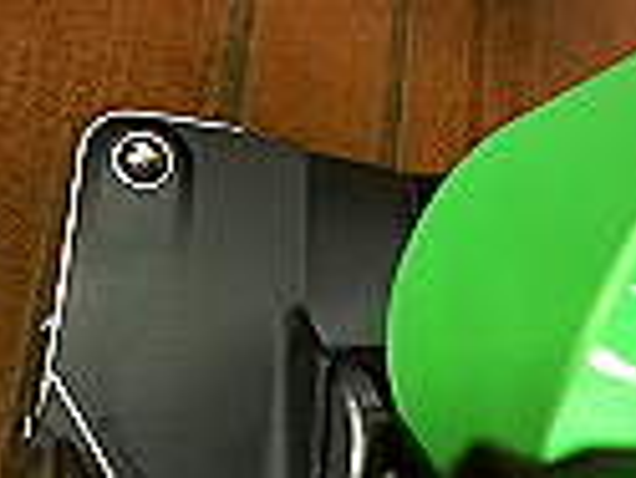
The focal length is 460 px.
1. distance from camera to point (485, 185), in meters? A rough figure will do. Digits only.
0.12
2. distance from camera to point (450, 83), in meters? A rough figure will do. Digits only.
1.02
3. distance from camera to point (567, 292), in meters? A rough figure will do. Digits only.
0.09
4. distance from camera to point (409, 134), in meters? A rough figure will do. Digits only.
0.97
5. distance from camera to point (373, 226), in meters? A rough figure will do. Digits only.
0.58
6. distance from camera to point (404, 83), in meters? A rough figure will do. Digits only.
0.97
